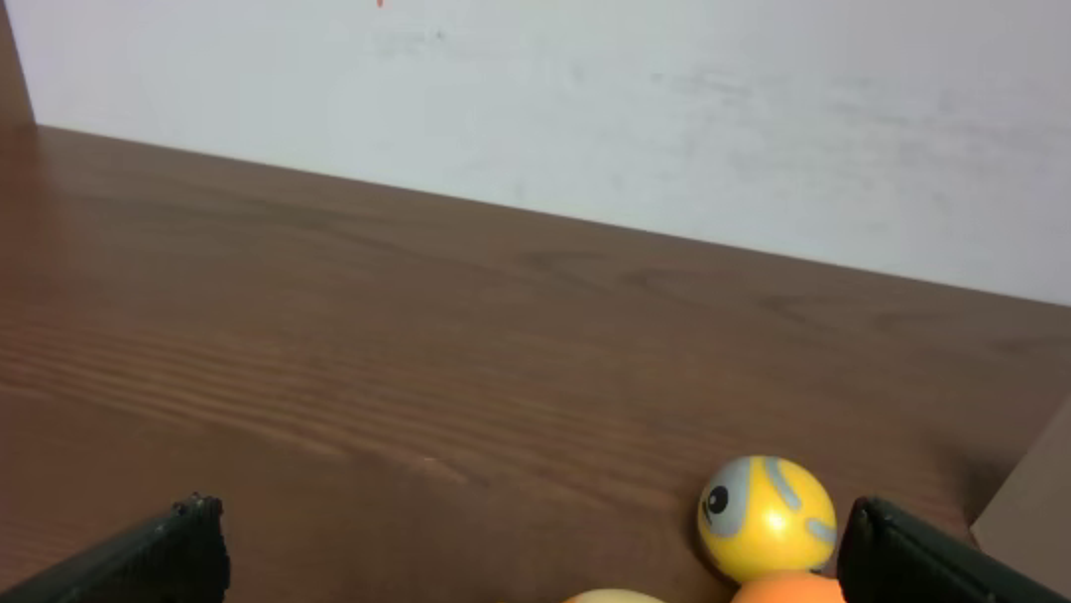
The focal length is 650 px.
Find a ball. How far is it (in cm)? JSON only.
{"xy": [764, 514], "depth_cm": 26.4}
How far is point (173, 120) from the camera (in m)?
0.630
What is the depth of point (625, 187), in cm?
59.8
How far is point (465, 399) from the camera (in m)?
0.379
